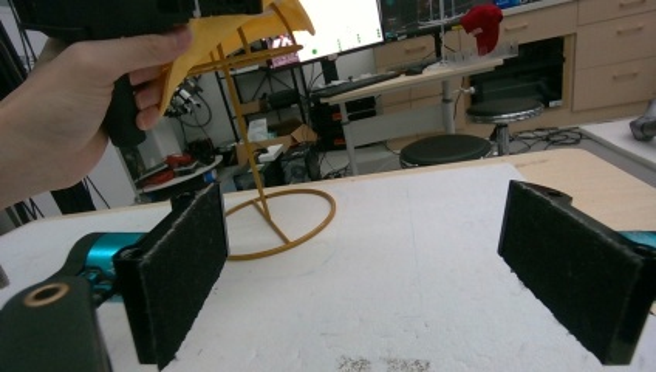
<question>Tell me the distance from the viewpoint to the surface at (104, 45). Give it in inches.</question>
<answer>I'd estimate 7.0 inches.</answer>
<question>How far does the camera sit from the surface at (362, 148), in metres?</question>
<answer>About 2.919 metres.</answer>
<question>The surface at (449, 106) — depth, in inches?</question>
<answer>72.6 inches from the camera.</answer>
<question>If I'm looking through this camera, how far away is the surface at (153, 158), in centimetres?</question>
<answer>It's 286.0 centimetres away.</answer>
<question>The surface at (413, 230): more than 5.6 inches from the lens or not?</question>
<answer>Yes.</answer>
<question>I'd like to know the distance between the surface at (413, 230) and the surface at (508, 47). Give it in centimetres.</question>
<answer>About 142.9 centimetres, straight-line.</answer>
